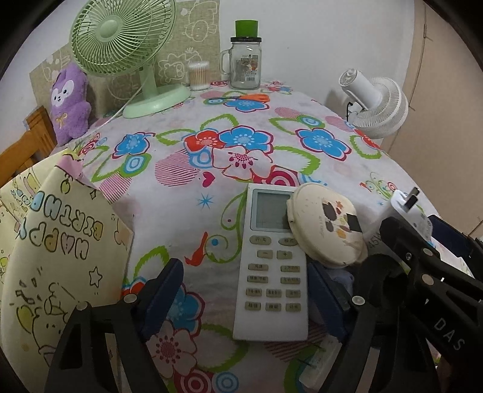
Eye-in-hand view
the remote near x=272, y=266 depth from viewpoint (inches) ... 4.4
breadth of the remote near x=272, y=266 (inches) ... 1.7
